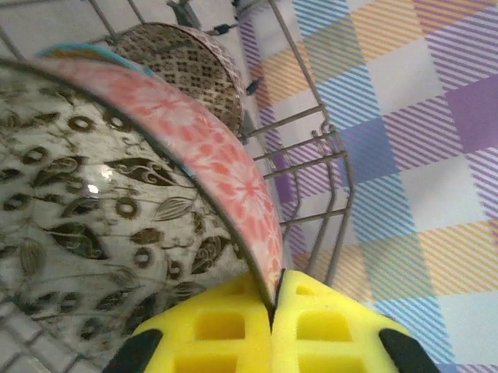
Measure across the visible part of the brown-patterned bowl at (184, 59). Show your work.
Actual size ≈ 9.3 cm
Edge pixels: (137, 25), (242, 98)
Size in the image = √((242 − 137)² + (98 − 25)²) = 128 px
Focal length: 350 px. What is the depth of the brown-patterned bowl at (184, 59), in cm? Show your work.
Depth = focal length × actual size / size in the image = 350 × 9.3 / 128 = 25.4 cm
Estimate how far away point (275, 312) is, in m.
0.07
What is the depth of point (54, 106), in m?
0.11
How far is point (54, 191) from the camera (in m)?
0.13
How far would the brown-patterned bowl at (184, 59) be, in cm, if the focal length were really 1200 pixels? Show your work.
Depth = focal length × actual size / size in the image = 1200 × 9.3 / 128 = 87.2 cm
